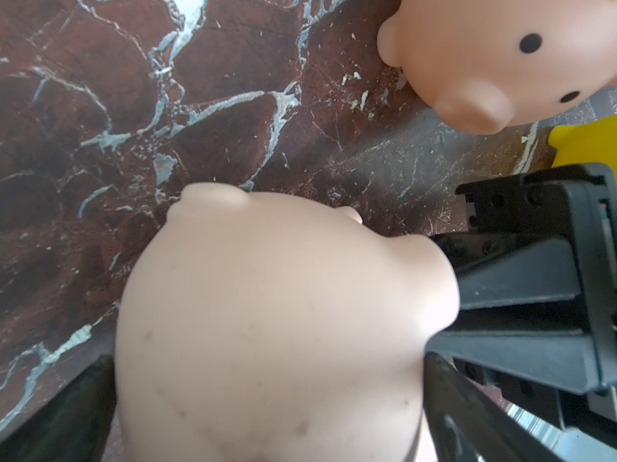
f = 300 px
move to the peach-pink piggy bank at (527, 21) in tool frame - 10.3 cm to the right, 9.1 cm up, 7.3 cm forward
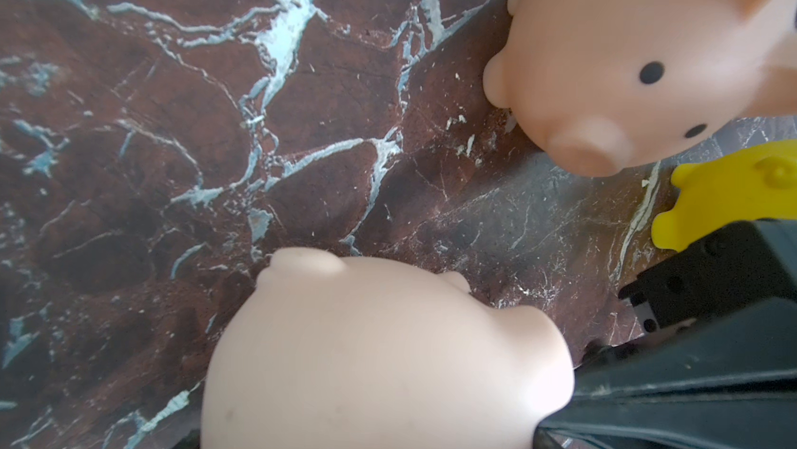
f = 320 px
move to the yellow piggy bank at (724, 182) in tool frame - 26.4 cm to the right, 3.0 cm up, 17.0 cm forward
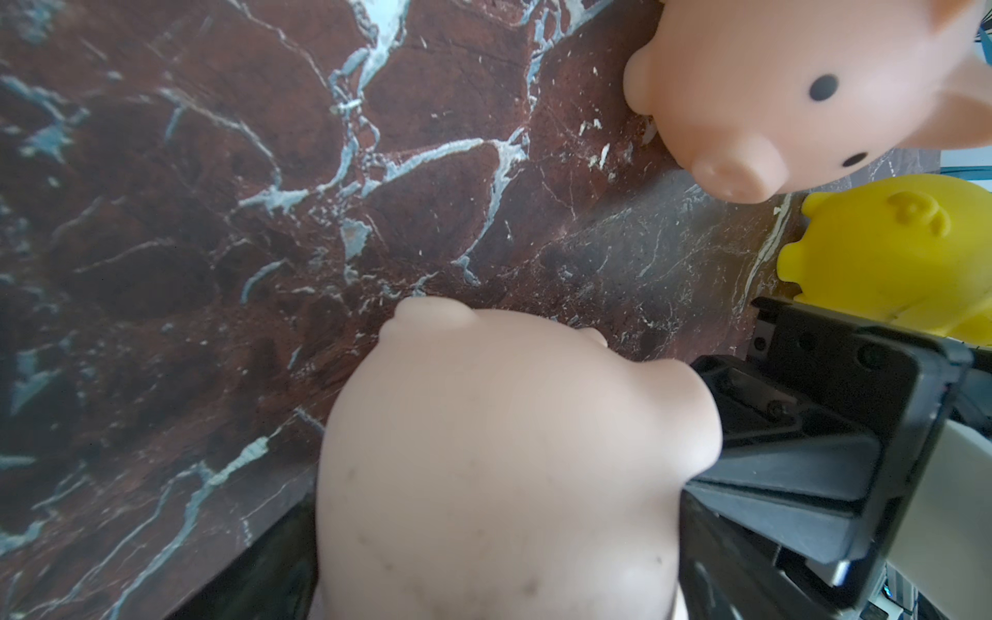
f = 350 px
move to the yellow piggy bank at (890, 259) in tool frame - 25.2 cm to the right, 1.5 cm up, 14.8 cm forward
